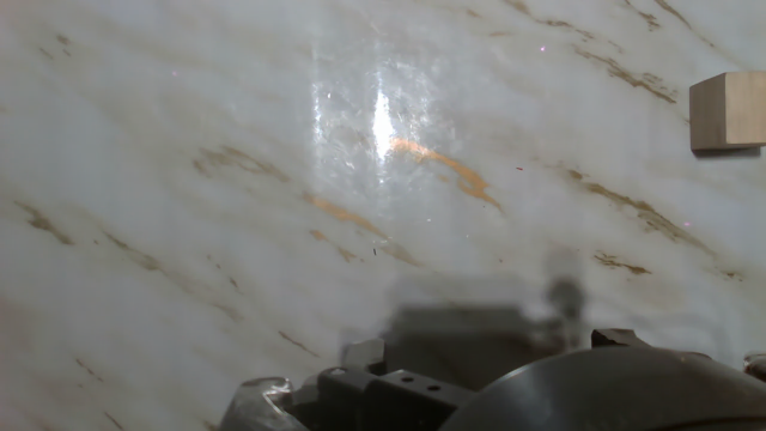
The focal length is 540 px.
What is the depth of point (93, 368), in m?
0.431
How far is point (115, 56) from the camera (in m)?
0.425
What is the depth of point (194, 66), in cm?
42.5
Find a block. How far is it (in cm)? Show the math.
Location: (727, 97)
Opposite edges: (727, 73), (727, 147)
Size in pixels = 147 − 73 = 74 px
Actual size ≈ 5.1 cm
Depth = focal length × actual size / size in pixels = 540 × 5.1 / 74 = 37.2 cm
